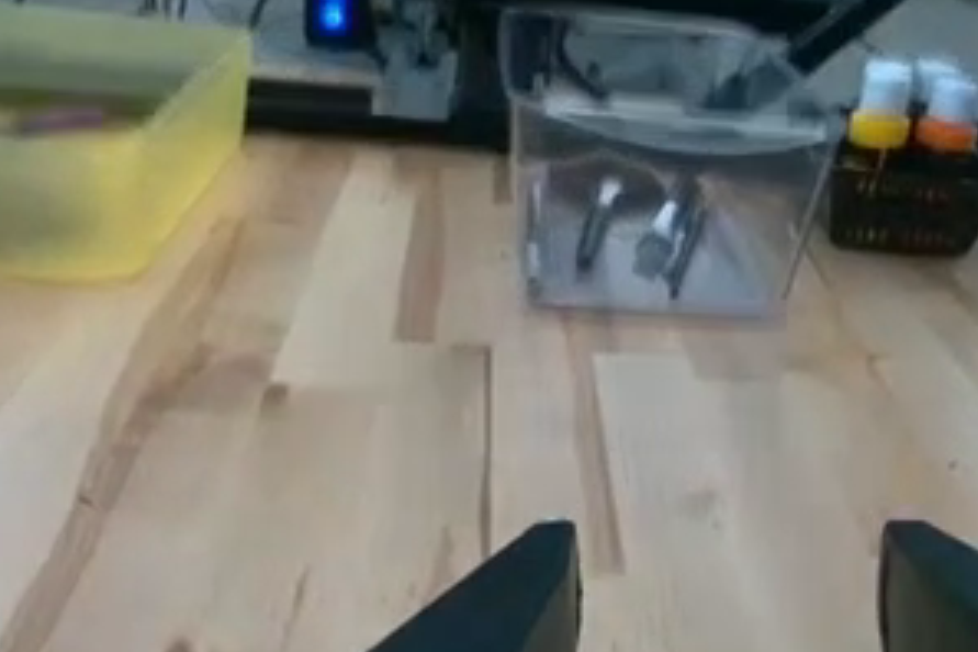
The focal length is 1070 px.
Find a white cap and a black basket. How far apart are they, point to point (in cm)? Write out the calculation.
White cap: at (887, 74), depth ≈ 61.5 cm
Black basket: at (910, 205), depth ≈ 61.8 cm
Difference in the image plane ≈ 7.7 cm
Depth difference = 61.8 - 61.5 = 0.3 cm
Distance = √(difference in the image plane² + depth difference²) = √(7.7² + 0.3²) = 7.7 cm
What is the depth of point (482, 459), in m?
0.393
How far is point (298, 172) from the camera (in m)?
0.632
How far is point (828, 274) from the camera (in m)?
0.597
